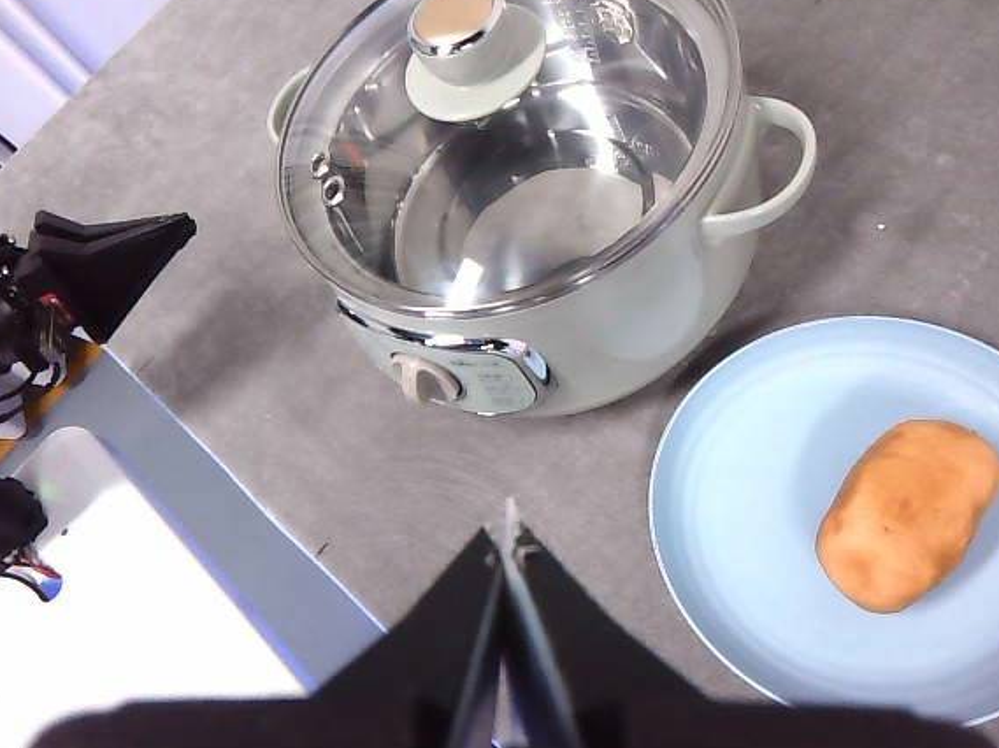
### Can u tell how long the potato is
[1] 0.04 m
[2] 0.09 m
[2] 0.09 m

